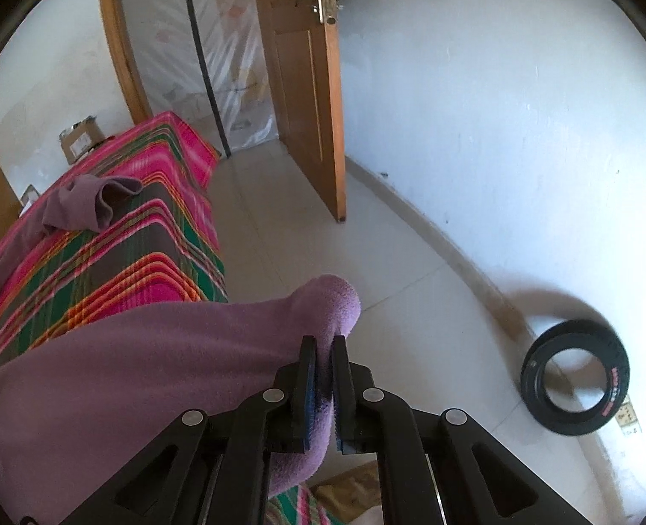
point (x=425, y=235) / point (x=403, y=152) distance (cm):
35.5
point (x=266, y=314) / point (x=314, y=158) distance (cm):
107.2
point (x=446, y=192) / point (x=145, y=120) distance (cm):
148.1
point (x=446, y=192) camera depth (cm):
83.5
